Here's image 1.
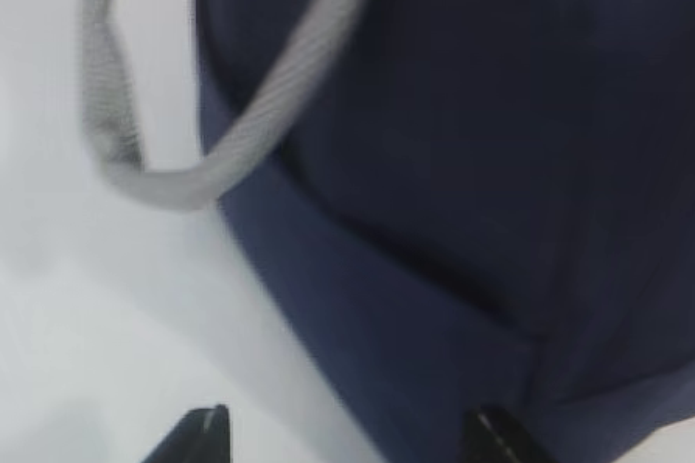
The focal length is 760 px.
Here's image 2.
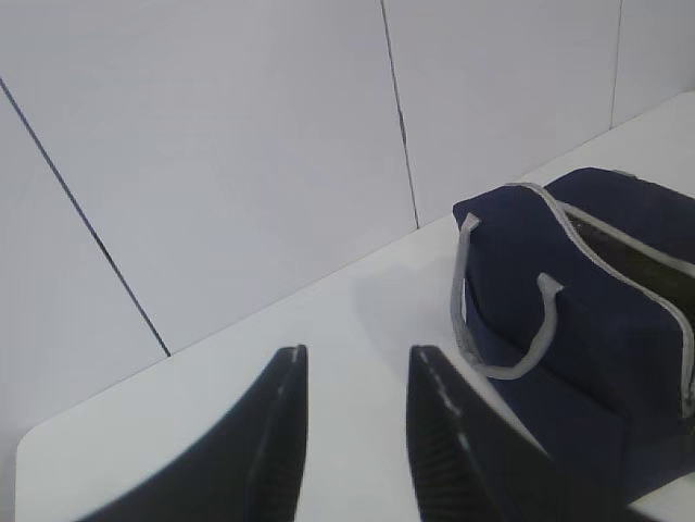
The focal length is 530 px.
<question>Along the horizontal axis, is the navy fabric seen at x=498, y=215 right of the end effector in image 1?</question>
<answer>Yes</answer>
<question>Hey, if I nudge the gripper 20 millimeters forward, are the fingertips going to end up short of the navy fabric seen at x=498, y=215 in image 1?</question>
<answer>Yes</answer>
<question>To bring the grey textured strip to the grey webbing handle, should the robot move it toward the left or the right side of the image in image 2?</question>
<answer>left</answer>
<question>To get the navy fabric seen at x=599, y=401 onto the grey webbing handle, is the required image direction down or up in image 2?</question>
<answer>up</answer>
